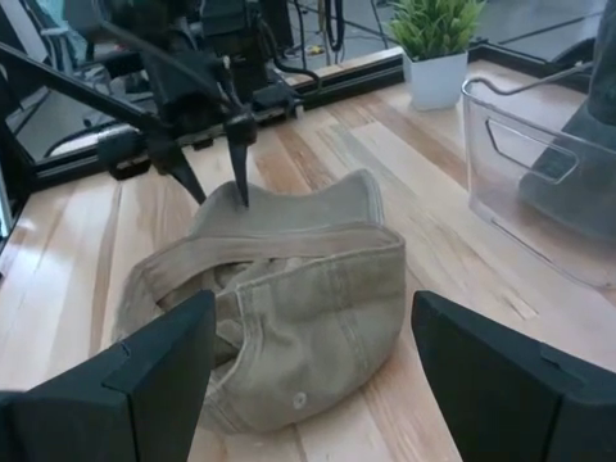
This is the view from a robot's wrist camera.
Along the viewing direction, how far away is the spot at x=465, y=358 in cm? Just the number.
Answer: 8.3
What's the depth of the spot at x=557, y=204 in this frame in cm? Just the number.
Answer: 31.0
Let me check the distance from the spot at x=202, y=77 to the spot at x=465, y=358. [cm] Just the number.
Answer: 31.8
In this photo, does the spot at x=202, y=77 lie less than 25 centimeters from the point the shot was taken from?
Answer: No.
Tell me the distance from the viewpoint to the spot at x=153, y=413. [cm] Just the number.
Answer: 6.4
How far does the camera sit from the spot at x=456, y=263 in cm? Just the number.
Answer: 33.6
